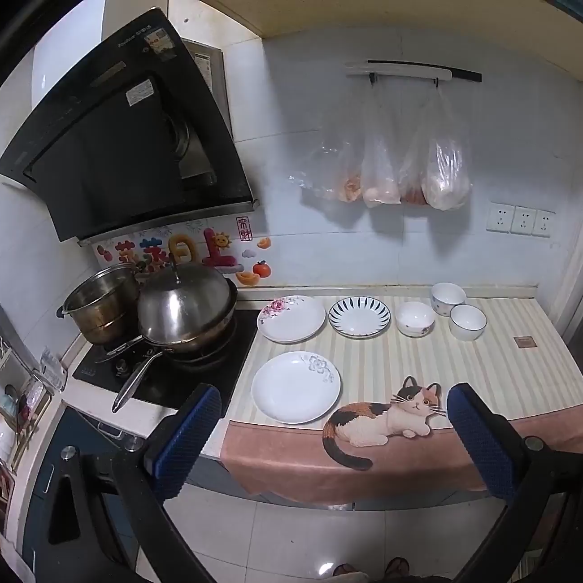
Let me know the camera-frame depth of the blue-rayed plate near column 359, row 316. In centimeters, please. About 82.0 cm.
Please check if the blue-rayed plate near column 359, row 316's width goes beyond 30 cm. No
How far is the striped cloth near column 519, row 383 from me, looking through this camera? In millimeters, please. Roughly 568 mm from the viewpoint.
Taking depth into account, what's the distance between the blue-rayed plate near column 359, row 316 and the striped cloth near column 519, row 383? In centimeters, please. Around 50.1 cm, point to point.
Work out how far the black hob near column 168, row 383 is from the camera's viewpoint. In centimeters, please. It's roughly 63.4 cm from the lens.
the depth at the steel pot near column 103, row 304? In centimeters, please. I'd estimate 60.2 cm.
